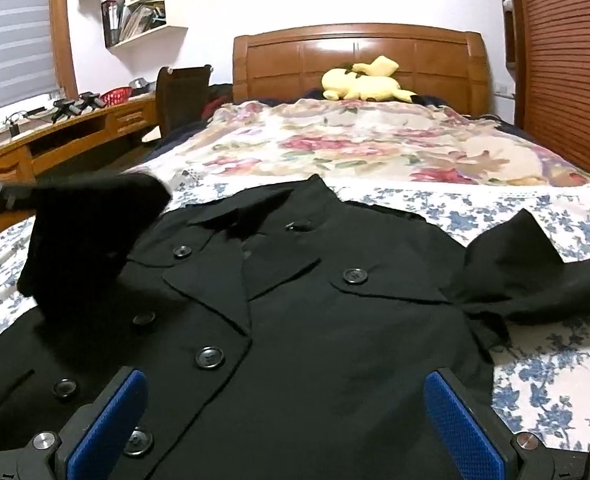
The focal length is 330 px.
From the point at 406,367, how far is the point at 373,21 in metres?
1.88

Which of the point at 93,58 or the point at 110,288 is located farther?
the point at 93,58

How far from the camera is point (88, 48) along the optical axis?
4.746 feet

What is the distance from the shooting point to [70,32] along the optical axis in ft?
4.23

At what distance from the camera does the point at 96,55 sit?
1.52 m

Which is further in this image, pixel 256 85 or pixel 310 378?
pixel 256 85

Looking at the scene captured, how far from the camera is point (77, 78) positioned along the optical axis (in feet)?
4.72

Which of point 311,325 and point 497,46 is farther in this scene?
point 497,46

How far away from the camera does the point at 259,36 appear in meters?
1.65

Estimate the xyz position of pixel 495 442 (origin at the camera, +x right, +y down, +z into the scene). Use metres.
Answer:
(0.053, 0.050, 0.062)

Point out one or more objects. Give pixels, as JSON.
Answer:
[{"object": "large black buttoned coat", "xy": [299, 340]}, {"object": "floral quilt", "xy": [353, 148]}, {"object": "wooden desk", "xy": [38, 148]}, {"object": "yellow plush toy", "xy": [363, 81]}]

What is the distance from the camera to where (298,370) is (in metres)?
0.17

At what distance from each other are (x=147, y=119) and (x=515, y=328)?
1584 mm

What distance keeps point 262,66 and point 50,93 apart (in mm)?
1189

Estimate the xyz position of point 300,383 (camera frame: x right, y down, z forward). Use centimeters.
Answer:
(0.3, 7.2, 15.8)

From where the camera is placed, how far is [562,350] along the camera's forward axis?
161mm

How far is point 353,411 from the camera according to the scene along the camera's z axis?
0.461ft

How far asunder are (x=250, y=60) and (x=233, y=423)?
6.370 ft
